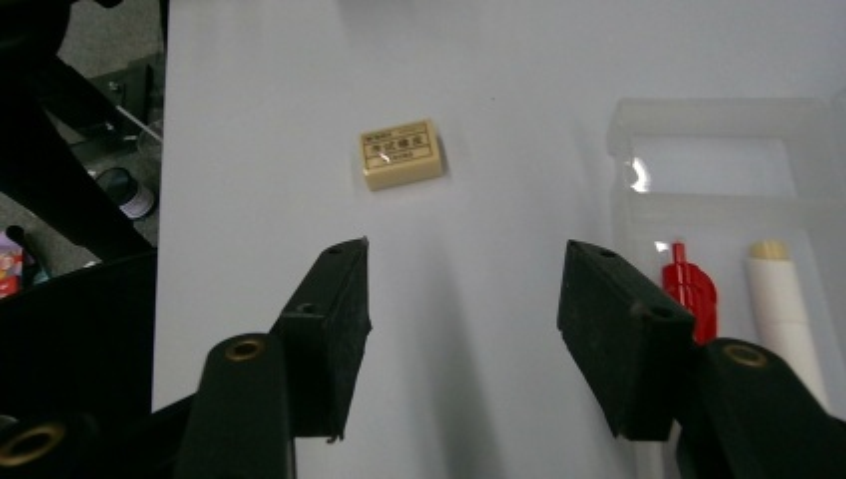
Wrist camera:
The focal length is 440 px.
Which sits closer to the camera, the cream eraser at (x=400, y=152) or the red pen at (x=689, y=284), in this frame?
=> red pen
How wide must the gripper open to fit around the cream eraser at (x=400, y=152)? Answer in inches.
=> 1.2
